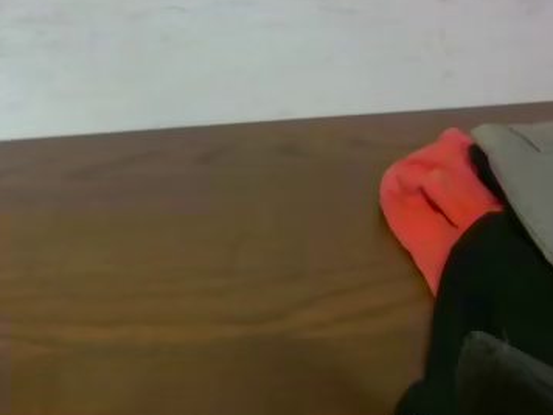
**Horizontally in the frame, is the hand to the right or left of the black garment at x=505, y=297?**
left

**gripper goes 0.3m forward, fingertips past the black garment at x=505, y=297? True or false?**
true

